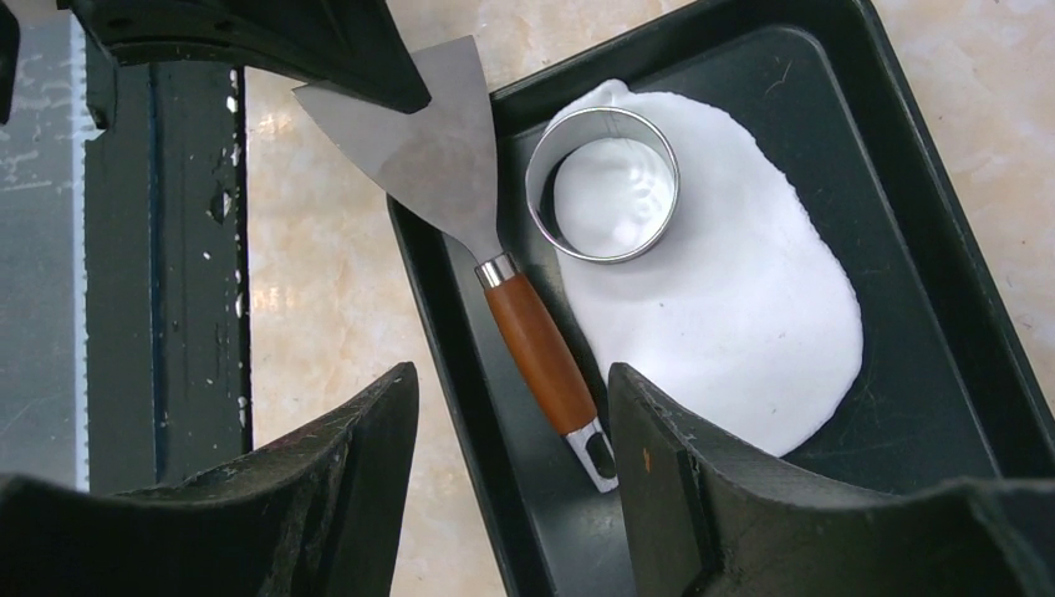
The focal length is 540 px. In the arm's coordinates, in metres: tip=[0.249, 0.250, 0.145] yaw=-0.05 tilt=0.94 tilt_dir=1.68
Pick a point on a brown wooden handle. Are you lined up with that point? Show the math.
Brown wooden handle: at (529, 330)
Going straight down, the gripper lands at: (567, 356)
Error right in the image: about -0.017 m
Error up in the image: about 0.012 m
Image right, in the arm's axes = (cos(yaw), sin(yaw)) = (cos(-0.05), sin(-0.05)) = (0.999, -0.050)
Image up, in the arm's axes = (-sin(yaw), cos(yaw)) = (0.050, 0.999)
Move = error right * image right + error up * image up = -0.017 * (0.999, -0.050) + 0.012 * (0.050, 0.999) = (-0.016, 0.013) m
New position = tip + move = (0.249, 0.250) + (-0.016, 0.013) = (0.233, 0.263) m
Length of the move = sqrt((-0.016)^2 + 0.013^2) = 0.021 m
Lined up (within 0.02 m)? 0.021 >= 0.02, so no
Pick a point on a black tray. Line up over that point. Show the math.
Black tray: at (943, 416)
Going straight down, the gripper lands at: (567, 356)
Error right in the image: about 0.168 m
Error up in the image: about -0.025 m
Image right, in the arm's axes = (cos(yaw), sin(yaw)) = (cos(-0.05), sin(-0.05)) = (0.999, -0.050)
Image up, in the arm's axes = (-sin(yaw), cos(yaw)) = (0.050, 0.999)
Move = error right * image right + error up * image up = 0.168 * (0.999, -0.050) + (-0.025) * (0.050, 0.999) = (0.167, -0.033) m
New position = tip + move = (0.249, 0.250) + (0.167, -0.033) = (0.416, 0.217) m
Length of the move = sqrt(0.167^2 + (-0.033)^2) = 0.170 m
Lined up before the move (within 0.02 m)? 0.170 >= 0.02, so no
